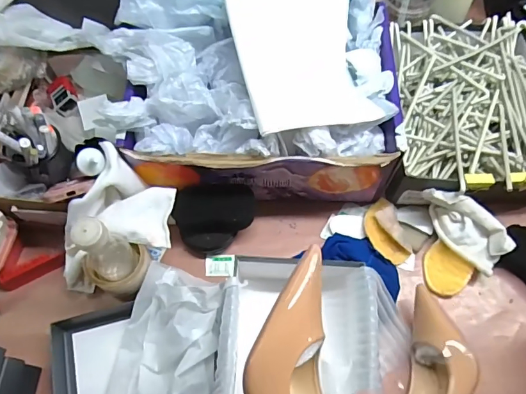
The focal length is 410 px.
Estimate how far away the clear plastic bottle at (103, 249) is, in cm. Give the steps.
Edges: (76, 221), (129, 274)
True size ≈ 10.2 cm
Apparent size = √((129 − 76)² + (274 − 221)²) = 75 px
Distance = focal length × true size / apparent size = 410 × 10.2 / 75 = 55.8 cm
